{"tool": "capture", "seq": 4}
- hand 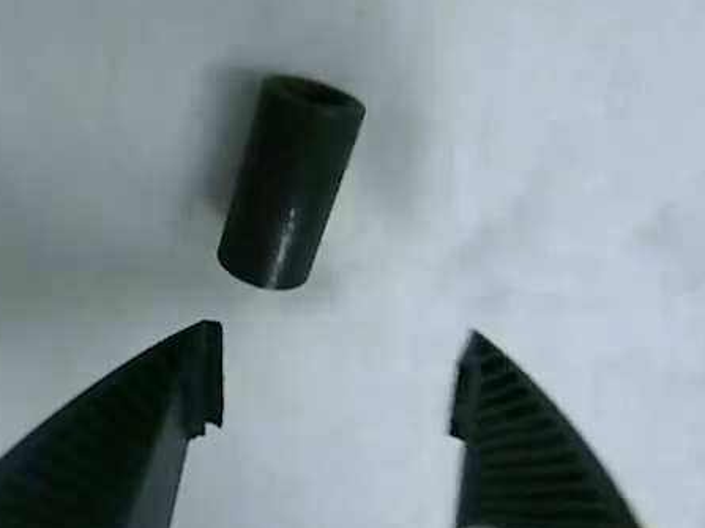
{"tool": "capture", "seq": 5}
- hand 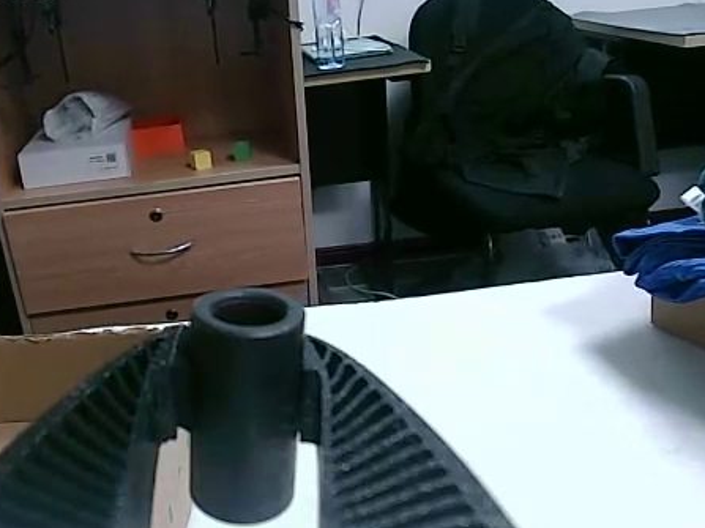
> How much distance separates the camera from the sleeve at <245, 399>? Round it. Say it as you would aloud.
Twelve centimetres.
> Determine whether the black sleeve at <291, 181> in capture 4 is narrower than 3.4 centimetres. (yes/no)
Yes.
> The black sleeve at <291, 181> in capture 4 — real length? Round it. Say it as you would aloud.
Four centimetres.
